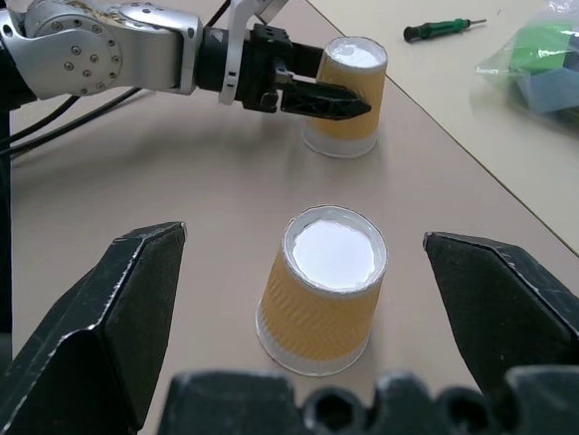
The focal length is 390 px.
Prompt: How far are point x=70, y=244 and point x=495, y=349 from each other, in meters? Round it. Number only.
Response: 0.28

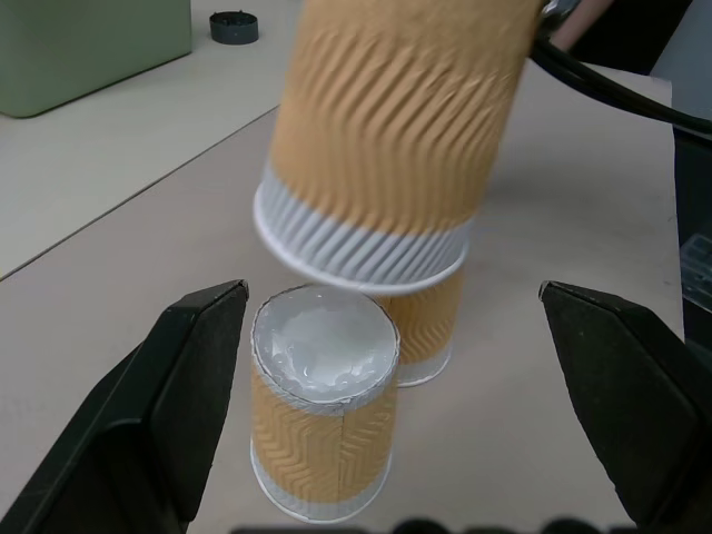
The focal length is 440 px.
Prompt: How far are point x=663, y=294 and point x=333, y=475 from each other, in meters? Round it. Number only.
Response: 0.25

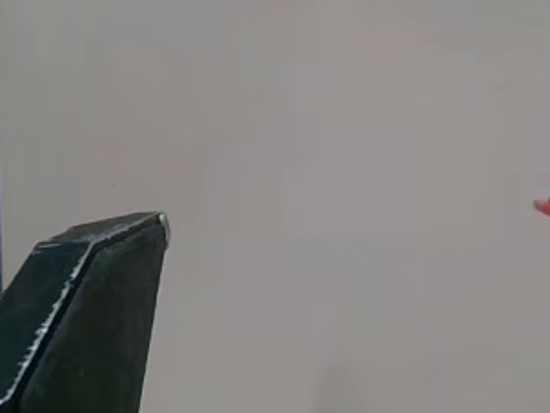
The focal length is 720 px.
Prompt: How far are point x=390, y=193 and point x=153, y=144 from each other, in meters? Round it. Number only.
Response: 0.08

